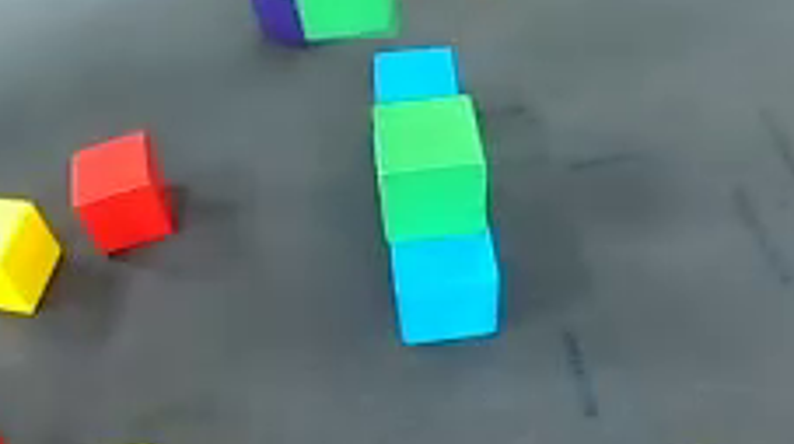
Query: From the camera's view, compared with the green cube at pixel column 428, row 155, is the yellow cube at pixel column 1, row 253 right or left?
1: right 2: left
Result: 2
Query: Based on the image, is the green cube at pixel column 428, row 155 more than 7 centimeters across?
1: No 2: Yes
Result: 1
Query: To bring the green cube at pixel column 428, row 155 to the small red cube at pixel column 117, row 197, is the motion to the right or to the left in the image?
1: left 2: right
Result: 1
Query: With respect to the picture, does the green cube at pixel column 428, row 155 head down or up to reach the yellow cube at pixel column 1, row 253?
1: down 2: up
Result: 1
